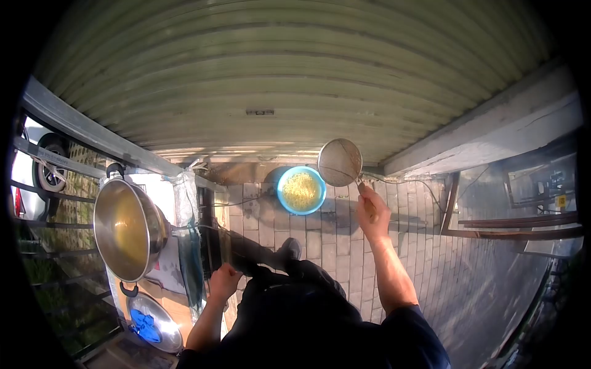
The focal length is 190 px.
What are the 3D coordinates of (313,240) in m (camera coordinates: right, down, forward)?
(0.097, 0.475, 1.458)

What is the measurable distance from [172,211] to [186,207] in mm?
62

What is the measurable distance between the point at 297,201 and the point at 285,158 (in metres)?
0.335

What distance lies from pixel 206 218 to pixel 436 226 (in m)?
2.173

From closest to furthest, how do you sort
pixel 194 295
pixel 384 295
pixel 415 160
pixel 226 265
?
pixel 384 295, pixel 226 265, pixel 194 295, pixel 415 160

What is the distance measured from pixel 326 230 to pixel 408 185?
94.5 centimetres

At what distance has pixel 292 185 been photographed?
56.59 inches

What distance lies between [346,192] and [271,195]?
59.9cm

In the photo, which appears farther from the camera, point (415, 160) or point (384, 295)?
point (415, 160)

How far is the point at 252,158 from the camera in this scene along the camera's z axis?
1379 mm

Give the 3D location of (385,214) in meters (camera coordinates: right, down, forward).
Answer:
(0.207, 0.085, 0.433)

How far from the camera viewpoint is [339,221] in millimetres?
1501

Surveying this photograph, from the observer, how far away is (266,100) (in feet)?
2.200

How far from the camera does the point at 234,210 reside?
139.3cm

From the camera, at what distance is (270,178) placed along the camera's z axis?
1.503 m

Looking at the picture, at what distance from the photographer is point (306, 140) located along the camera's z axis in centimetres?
107.5

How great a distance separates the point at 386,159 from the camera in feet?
4.675

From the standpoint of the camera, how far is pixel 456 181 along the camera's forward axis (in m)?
1.703

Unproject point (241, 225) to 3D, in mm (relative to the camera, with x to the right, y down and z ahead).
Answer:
(-470, 352, 1405)

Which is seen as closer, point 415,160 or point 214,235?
point 214,235

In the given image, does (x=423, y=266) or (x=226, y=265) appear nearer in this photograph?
(x=226, y=265)

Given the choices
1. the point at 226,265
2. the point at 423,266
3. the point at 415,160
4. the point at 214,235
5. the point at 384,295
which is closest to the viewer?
the point at 384,295

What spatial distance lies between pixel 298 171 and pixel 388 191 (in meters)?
0.859
